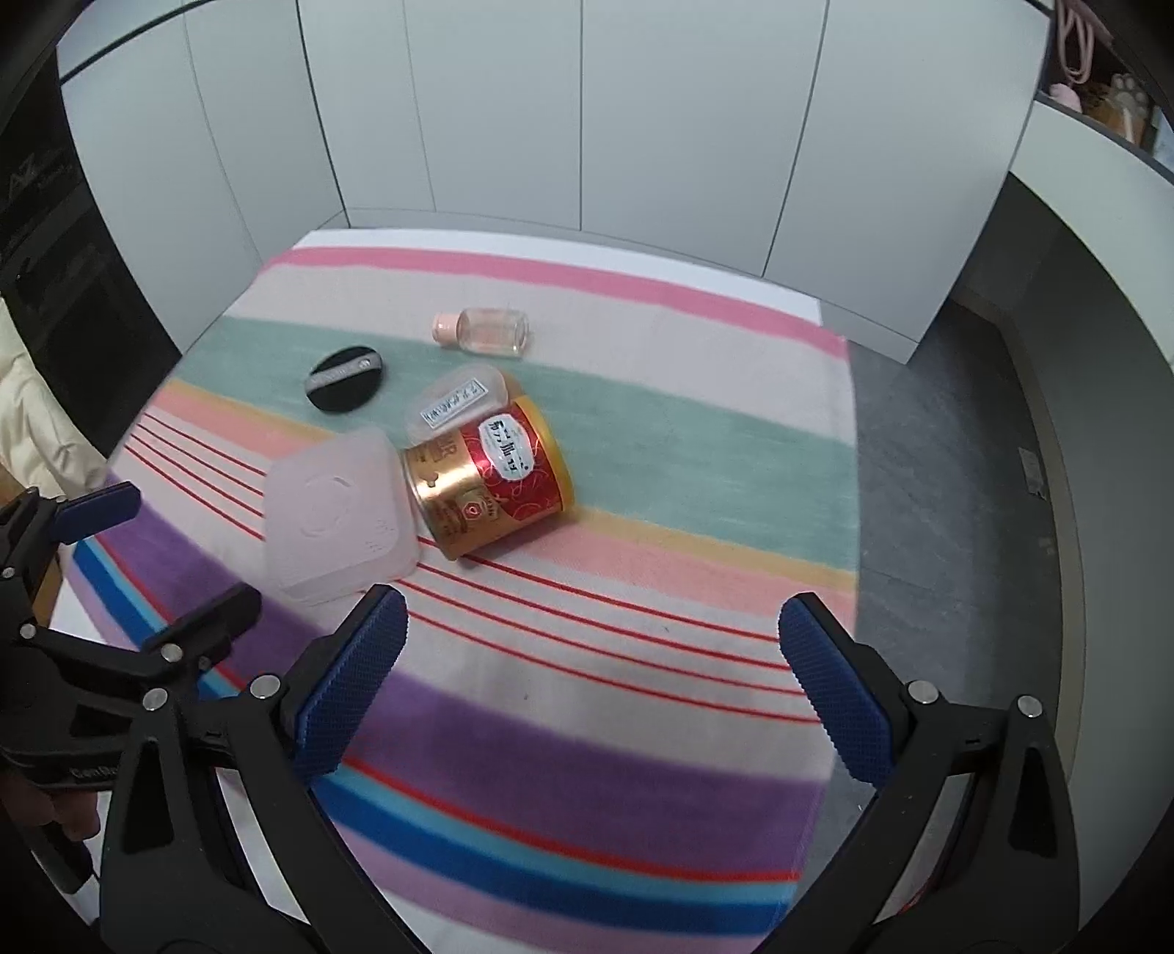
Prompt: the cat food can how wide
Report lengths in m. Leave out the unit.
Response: 0.060

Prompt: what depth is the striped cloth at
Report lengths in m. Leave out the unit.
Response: 0.162

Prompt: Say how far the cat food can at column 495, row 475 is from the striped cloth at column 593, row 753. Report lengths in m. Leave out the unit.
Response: 0.125

